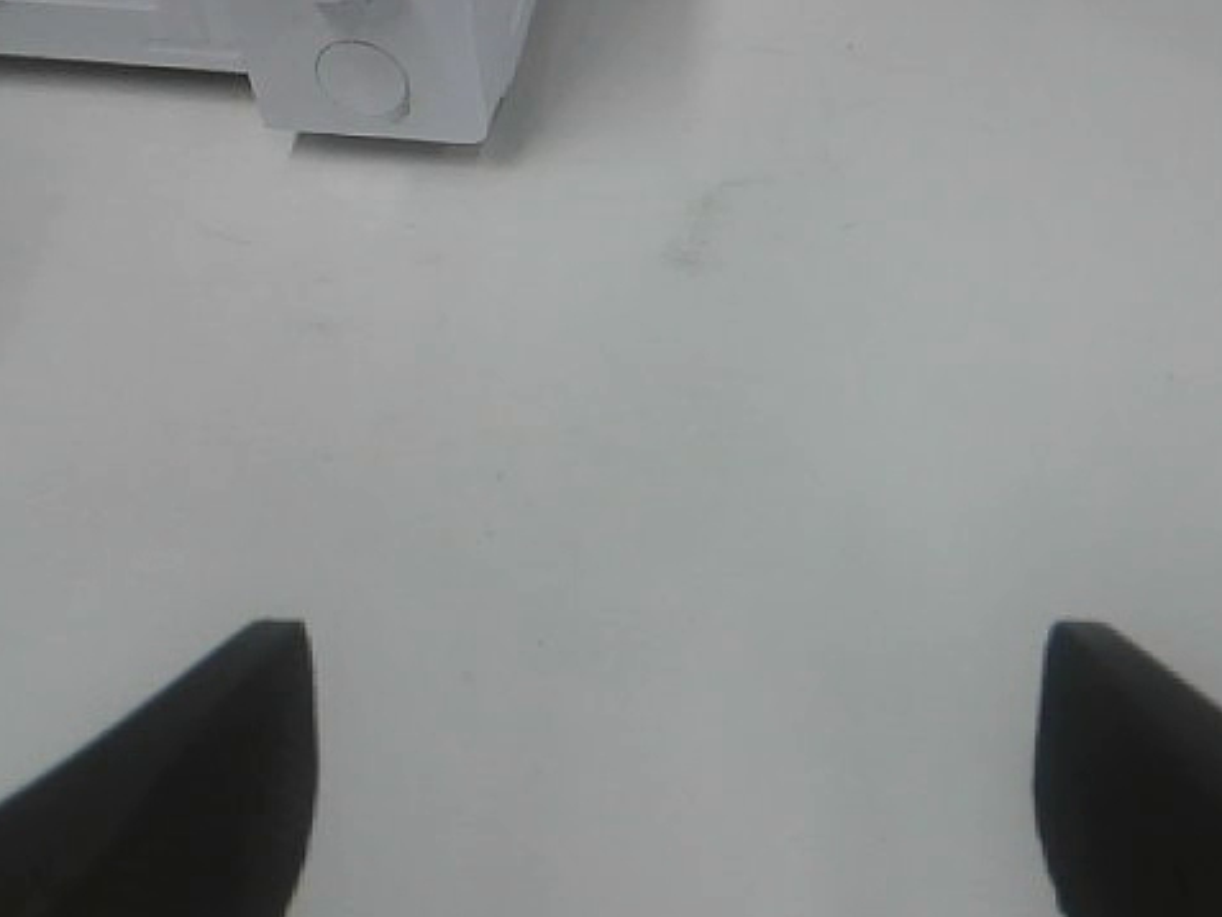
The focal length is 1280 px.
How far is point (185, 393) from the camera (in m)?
0.451
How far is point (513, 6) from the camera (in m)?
0.540
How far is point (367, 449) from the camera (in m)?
0.434
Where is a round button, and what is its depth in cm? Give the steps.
Pixel: (359, 78)
Edges: (318, 79), (406, 79)
Size in the image = 406 − 318 = 88 px
Real size ≈ 3.5 cm
Distance from the camera = focal length × real size ÷ size in the image = 1280 × 3.5 ÷ 88 = 50.9 cm
